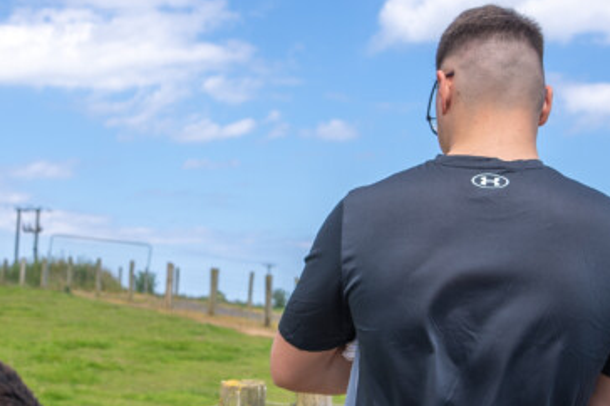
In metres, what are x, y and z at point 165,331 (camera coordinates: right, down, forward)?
(-3.58, 3.29, 23.11)

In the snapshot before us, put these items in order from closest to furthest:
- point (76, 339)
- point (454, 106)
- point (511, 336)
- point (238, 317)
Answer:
point (511, 336)
point (454, 106)
point (76, 339)
point (238, 317)

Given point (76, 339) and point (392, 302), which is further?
point (76, 339)

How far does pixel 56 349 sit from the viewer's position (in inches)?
704

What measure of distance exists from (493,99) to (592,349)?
1.96 feet

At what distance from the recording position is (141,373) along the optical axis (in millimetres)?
17066

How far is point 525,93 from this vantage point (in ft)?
6.82

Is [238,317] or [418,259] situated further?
[238,317]

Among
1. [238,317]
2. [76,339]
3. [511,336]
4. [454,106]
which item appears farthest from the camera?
[238,317]

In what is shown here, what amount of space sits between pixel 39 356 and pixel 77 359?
85 centimetres

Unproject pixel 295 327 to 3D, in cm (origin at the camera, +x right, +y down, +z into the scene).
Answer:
(-2, 28, 202)

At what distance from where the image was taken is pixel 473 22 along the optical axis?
2.14 metres

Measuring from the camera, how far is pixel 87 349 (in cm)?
1840

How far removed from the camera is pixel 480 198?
185cm

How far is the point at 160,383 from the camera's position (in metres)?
16.4

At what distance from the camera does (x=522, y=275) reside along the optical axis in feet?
5.85

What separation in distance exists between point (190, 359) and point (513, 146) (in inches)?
710

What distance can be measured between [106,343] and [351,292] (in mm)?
18106

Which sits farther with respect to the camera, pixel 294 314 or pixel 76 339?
pixel 76 339

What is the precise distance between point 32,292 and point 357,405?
3020cm

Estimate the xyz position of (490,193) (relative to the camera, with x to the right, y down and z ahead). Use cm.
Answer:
(38, -2, 185)

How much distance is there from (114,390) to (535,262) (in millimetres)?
14411

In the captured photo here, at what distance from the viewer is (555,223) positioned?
1828 mm
